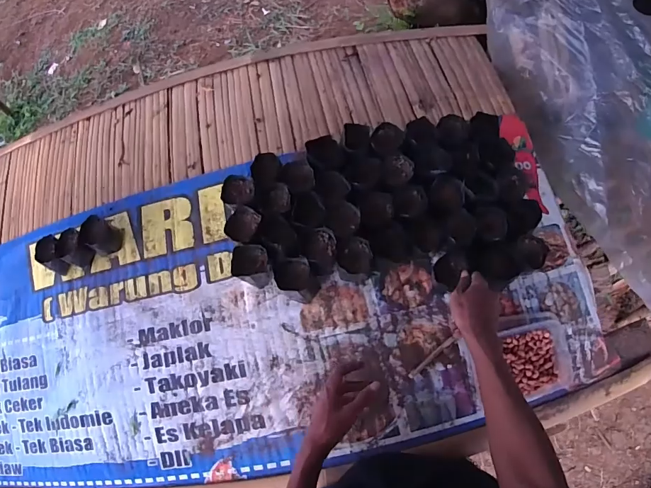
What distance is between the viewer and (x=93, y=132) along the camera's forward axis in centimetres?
92.2

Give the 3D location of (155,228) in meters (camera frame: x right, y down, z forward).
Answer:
(-0.334, -0.030, 0.805)

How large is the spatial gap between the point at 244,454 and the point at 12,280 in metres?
0.662

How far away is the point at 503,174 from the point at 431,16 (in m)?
0.561

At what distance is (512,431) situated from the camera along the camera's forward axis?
1.400 ft

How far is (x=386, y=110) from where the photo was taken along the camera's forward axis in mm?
849

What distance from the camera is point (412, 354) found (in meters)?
0.690

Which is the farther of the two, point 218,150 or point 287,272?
point 218,150

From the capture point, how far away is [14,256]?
82.9 centimetres

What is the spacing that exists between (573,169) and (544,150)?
92 mm

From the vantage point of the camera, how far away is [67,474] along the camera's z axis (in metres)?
0.661

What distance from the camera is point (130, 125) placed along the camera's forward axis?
91.0cm

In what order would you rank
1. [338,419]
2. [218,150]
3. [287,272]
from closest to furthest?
[338,419], [287,272], [218,150]

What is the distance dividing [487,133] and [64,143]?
0.967m

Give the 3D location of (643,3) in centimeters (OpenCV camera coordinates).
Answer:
(41.7, -33.1, 39.9)

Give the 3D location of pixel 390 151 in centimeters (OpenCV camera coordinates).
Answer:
(11.4, -16.4, 75.5)

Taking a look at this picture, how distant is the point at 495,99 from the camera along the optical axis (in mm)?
850

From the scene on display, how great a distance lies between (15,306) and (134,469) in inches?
17.94

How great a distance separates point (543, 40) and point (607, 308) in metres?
1.057

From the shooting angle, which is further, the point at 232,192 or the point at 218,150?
the point at 218,150

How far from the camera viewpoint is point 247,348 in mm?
715

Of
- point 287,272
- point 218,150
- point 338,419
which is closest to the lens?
point 338,419
